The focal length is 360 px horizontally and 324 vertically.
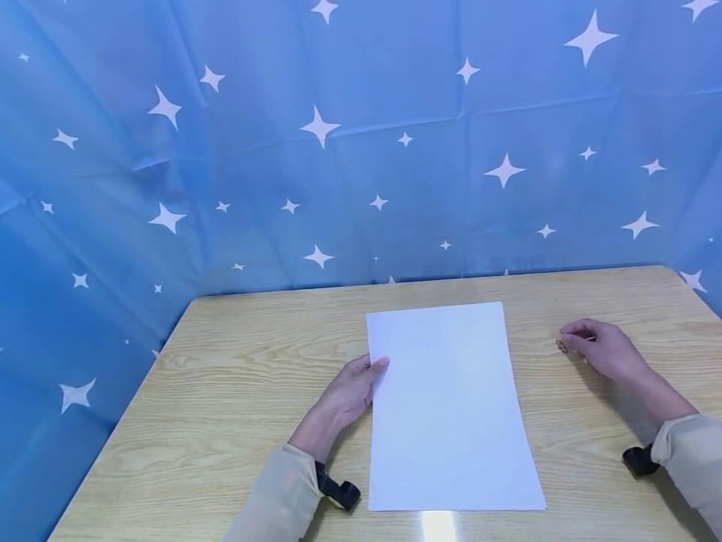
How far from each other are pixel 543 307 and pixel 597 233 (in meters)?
0.187

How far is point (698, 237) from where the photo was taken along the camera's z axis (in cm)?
58.6

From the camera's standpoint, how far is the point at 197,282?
2.487 feet

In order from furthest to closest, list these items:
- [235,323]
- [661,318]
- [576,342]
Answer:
[235,323], [661,318], [576,342]

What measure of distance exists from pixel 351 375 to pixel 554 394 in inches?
11.82

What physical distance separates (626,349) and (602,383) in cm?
8.9

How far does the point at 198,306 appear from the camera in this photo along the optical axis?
0.777 m

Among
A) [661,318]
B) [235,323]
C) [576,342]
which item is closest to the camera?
[576,342]

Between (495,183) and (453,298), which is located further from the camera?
(453,298)

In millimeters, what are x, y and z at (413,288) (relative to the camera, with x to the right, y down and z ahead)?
(109, 40, 731)

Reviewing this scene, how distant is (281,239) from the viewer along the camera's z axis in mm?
689

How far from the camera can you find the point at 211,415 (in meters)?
0.570

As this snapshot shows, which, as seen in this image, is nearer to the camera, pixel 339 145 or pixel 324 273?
pixel 339 145

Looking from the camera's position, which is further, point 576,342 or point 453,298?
point 453,298

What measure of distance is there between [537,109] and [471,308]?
336mm

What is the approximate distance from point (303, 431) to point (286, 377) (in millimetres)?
165

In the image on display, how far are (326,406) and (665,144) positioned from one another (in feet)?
2.135

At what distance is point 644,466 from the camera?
1.318 ft

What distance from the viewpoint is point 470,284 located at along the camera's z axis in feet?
2.312

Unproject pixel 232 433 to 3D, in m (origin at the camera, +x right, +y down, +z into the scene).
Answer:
(-0.191, 0.269, 0.544)

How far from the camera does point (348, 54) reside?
45.7 cm

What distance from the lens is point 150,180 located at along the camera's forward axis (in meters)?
0.598

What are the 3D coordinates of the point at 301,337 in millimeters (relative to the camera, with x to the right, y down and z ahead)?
(-109, 136, 665)
